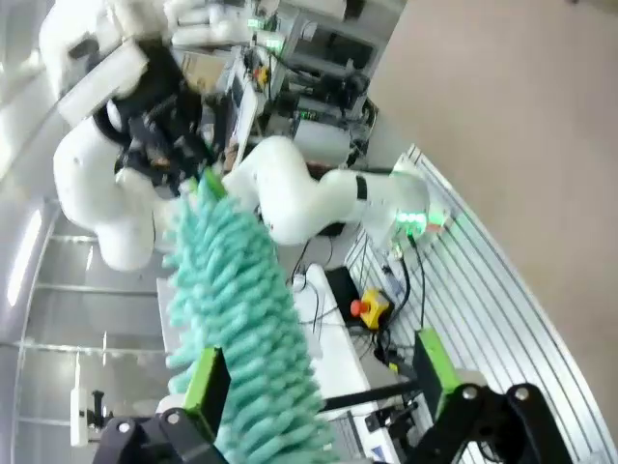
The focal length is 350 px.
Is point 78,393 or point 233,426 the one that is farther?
point 78,393

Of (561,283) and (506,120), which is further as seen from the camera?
(506,120)

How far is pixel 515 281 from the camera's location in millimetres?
564

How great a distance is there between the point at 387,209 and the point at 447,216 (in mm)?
136

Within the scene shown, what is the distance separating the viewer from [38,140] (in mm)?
2341

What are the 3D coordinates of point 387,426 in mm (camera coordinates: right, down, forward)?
(183, 438, 716)

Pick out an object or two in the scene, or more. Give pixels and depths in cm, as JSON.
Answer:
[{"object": "duster", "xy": [242, 320], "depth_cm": 19.2}]

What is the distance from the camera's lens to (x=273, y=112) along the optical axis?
2036mm

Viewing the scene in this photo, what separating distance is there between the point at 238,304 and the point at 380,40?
7.649ft

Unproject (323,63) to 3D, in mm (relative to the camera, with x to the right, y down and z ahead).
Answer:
(84, -1031, 1855)

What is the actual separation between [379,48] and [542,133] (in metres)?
2.133

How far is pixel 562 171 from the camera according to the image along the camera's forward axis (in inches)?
14.28

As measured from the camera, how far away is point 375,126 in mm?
2112

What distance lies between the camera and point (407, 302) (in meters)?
0.828

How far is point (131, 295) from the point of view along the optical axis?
9.054 ft

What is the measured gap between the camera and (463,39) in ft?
1.668

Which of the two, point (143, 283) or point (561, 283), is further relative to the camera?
point (143, 283)

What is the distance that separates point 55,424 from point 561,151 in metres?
2.908
